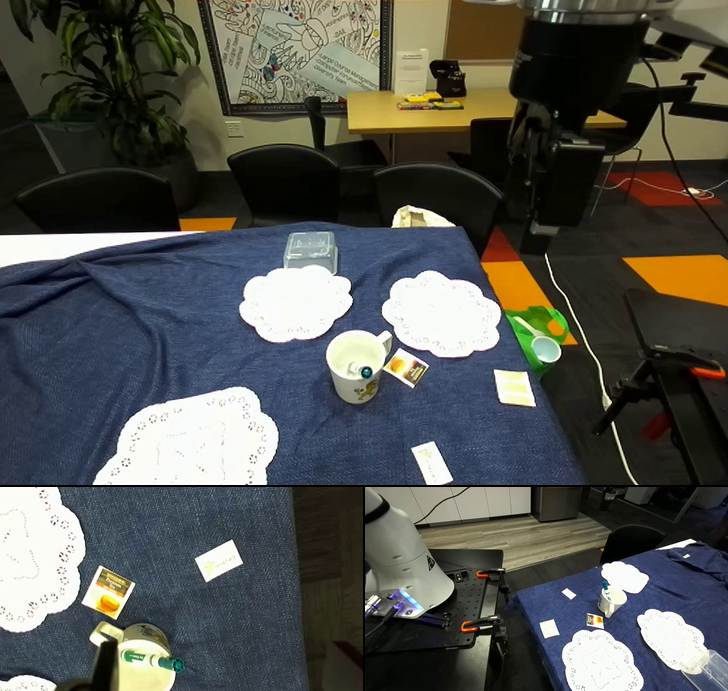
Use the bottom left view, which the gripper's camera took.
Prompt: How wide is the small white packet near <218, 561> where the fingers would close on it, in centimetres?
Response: About 4 centimetres.

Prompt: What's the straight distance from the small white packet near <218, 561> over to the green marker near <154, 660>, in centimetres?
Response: About 17 centimetres.

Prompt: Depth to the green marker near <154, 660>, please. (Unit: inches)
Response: Estimated at 20 inches.

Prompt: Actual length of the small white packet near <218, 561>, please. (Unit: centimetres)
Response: Around 6 centimetres, longest side.

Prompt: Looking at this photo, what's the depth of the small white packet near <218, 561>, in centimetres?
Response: The depth is 55 centimetres.

